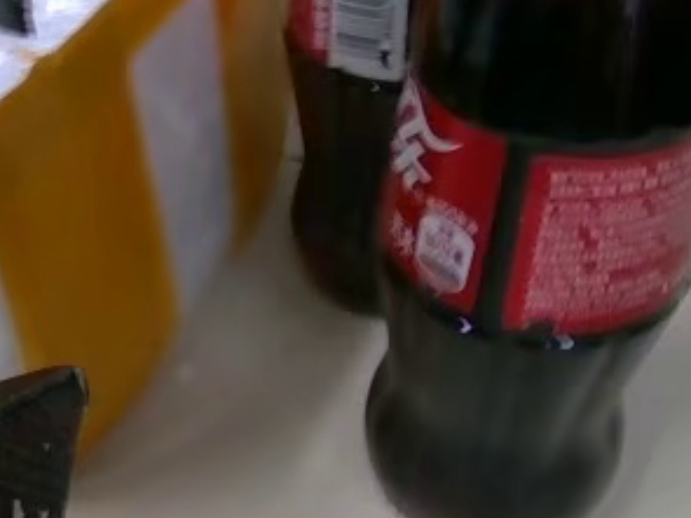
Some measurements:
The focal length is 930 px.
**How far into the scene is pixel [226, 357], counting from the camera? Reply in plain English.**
The depth is 25.1 cm.

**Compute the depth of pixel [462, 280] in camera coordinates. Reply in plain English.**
Close to 15.9 cm.

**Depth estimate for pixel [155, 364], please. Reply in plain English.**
Around 23.5 cm.

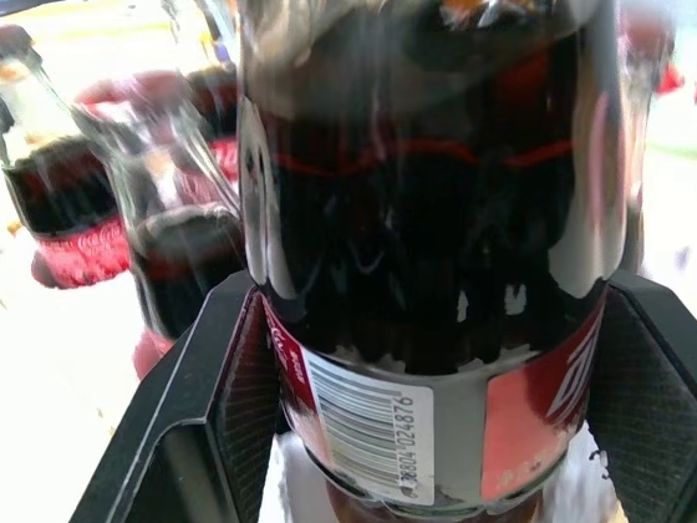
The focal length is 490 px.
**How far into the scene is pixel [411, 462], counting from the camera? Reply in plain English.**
The depth is 6.6 cm.

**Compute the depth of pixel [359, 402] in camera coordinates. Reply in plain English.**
Close to 6.2 cm.

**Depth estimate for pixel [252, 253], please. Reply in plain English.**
Around 6.8 cm.

